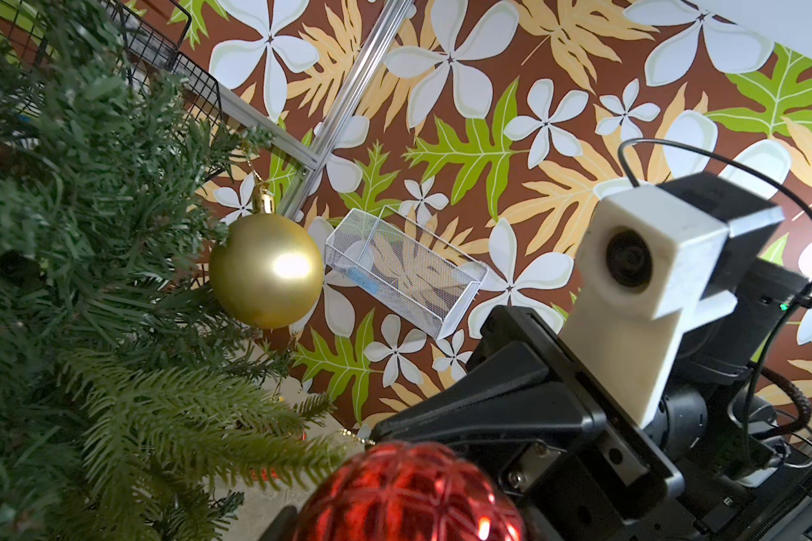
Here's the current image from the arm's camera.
- Which half of the frame is the worse place to drop a tool that must not touch the gold ornament, left or right?
- Left
- Scanning the photo from its right edge to its left, does the centre come after or before the gold ornament?
- Before
